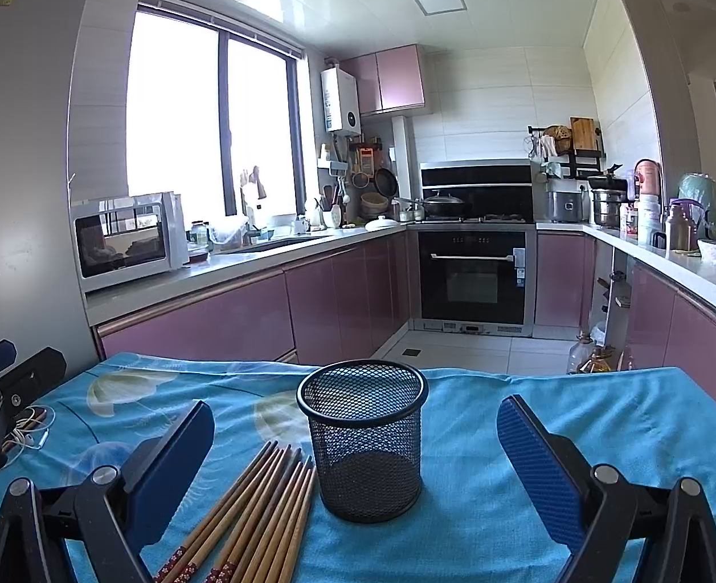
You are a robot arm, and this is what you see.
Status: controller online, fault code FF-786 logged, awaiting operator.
**camera to point x=519, y=308 distance pls**
221.3 centimeters

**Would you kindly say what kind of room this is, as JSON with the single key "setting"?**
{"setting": "kitchen"}

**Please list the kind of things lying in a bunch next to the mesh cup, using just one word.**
Chopsticks

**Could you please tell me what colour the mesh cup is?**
The mesh cup is black.

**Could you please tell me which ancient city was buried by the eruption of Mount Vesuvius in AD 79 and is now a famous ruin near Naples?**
Pompeii

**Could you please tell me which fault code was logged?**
The logged fault code is FF-786.

